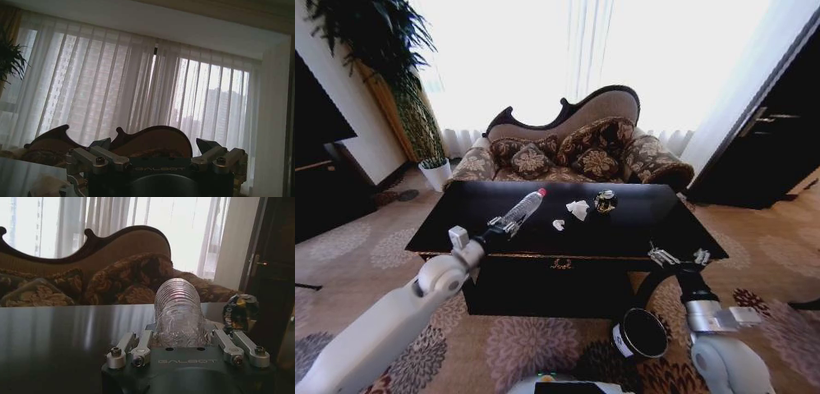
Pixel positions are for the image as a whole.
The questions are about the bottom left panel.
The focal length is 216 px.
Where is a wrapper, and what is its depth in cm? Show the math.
Location: (240, 311)
Endpoints: (222, 314), (257, 312)
Span in the image = √((257 − 222)² + (314 − 312)²) = 35 px
Physical span ≈ 8.9 cm
Distance from the camera = focal length × physical span / span in the image = 216 × 8.9 / 35 = 54.9 cm
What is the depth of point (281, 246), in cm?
228.8
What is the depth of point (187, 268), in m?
3.034
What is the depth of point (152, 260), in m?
1.729
